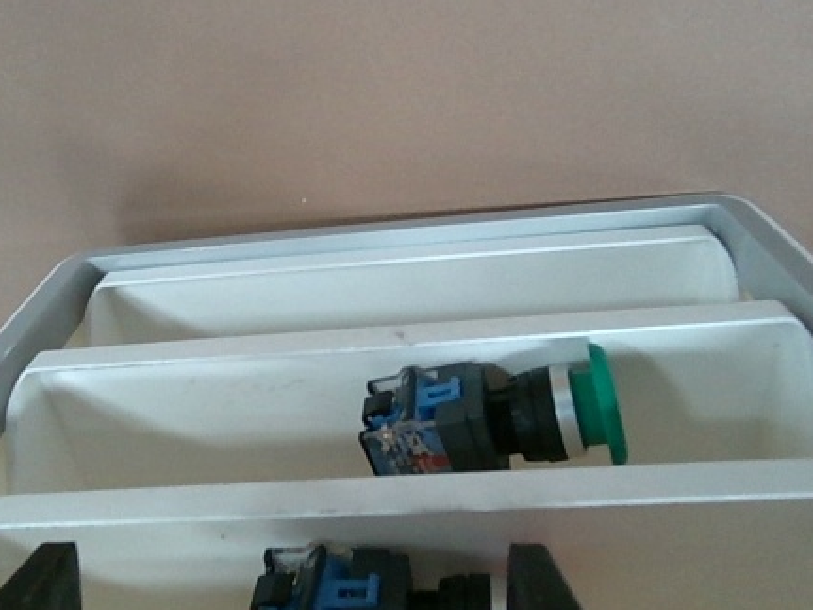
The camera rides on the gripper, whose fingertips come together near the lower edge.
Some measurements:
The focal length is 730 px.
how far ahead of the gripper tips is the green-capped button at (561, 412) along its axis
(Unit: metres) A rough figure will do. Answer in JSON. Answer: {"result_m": 0.05}
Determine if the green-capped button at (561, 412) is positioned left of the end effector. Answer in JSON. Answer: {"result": false}
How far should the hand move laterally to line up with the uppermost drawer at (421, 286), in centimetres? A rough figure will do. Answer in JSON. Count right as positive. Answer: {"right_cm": 4}
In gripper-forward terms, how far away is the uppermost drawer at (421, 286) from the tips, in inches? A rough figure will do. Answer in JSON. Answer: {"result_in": 5}
